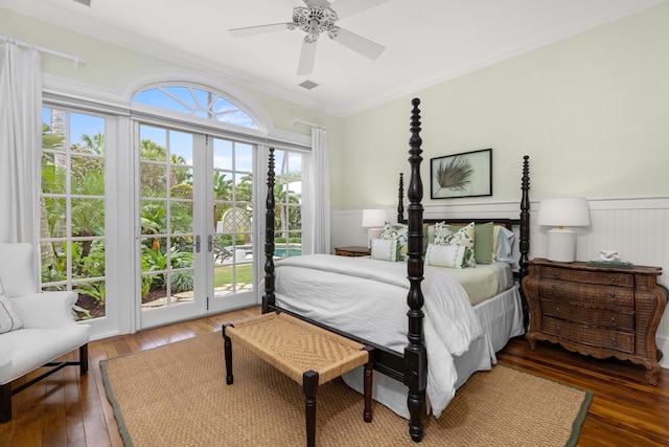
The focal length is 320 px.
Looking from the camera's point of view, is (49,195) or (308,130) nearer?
(49,195)

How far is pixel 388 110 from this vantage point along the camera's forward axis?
4.59m

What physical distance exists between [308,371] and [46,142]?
3159 mm

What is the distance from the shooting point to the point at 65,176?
2.99m

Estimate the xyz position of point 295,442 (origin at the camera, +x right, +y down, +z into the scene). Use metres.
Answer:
(-0.21, 1.16, 1.70)

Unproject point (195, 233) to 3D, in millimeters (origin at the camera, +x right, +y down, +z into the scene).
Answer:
(-1636, 123, 3789)

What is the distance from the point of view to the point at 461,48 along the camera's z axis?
338 cm

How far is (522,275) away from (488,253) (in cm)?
38

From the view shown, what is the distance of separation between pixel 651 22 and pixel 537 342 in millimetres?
2842

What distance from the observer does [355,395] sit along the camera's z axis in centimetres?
217

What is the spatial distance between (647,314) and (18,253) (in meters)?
4.60

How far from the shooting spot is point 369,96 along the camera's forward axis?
4.69 meters

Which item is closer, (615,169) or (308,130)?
(615,169)

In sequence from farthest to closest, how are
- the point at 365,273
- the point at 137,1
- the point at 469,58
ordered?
the point at 469,58
the point at 137,1
the point at 365,273

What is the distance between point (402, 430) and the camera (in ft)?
5.88

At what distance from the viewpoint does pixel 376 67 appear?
3.81 metres

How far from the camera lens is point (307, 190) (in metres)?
4.84

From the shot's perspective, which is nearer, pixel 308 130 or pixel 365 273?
pixel 365 273

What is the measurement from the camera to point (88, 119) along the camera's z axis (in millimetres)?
3092

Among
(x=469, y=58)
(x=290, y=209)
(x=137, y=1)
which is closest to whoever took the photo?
(x=137, y=1)

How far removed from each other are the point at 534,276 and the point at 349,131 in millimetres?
3397

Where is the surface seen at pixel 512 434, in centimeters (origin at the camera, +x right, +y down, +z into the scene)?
(97, 115, 174)

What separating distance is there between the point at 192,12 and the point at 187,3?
0.37ft
